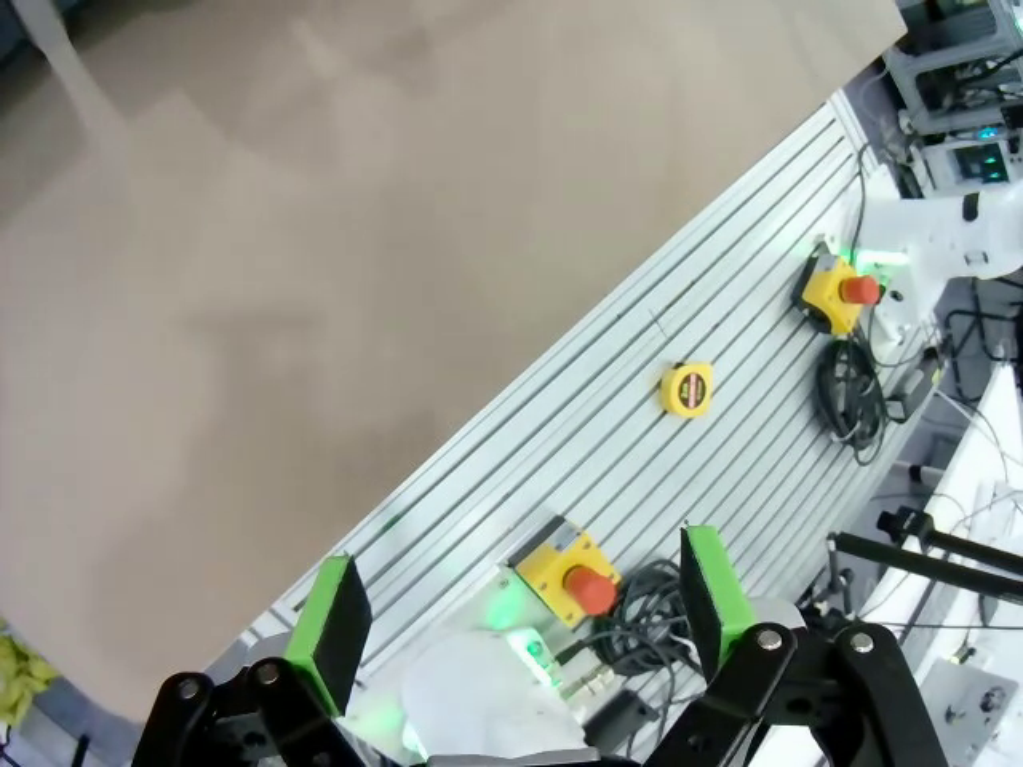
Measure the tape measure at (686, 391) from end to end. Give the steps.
Real span ≈ 5.7 cm
Edges: (686, 363), (686, 416)
Span in the image = 416 − 363 = 53 px
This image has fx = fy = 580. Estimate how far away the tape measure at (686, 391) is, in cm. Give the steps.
Distance = focal length × real span / span in the image = 580 × 5.7 / 53 = 62.4 cm
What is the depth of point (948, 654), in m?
0.810
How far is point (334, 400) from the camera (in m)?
0.357
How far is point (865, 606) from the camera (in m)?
0.711
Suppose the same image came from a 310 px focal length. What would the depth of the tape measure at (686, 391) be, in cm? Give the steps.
Distance = focal length × real span / span in the image = 310 × 5.7 / 53 = 33.3 cm
